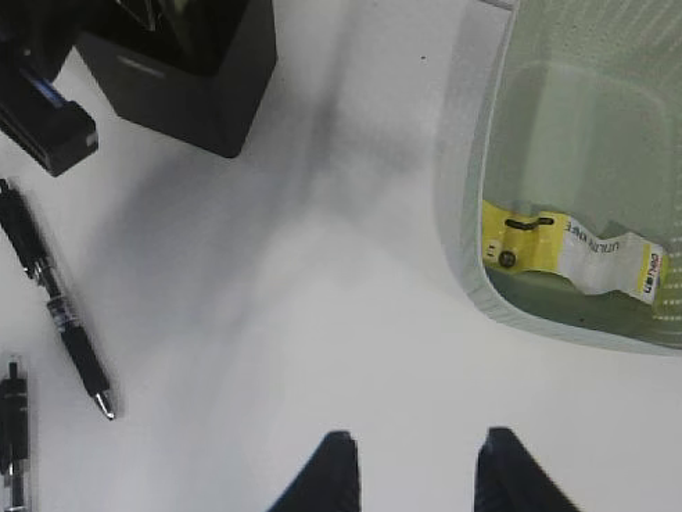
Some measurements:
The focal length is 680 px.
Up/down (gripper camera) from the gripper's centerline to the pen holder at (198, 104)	up
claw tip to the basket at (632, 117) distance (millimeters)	391
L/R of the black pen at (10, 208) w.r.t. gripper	left
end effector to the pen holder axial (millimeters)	256
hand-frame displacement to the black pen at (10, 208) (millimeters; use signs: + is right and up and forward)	[-216, -34, 271]
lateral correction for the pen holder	left
